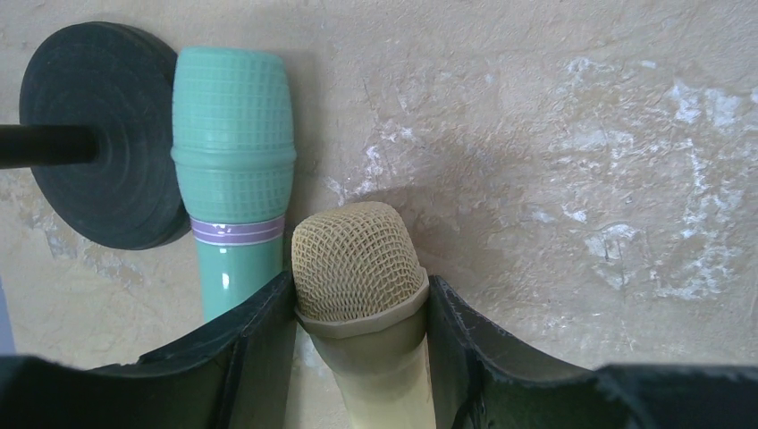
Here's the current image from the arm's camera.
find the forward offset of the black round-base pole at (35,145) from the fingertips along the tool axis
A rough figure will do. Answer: 4 cm
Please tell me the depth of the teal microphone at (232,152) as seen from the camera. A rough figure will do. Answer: 14 cm
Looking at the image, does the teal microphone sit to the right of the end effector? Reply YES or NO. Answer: NO
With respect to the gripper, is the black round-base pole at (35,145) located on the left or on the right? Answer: Left
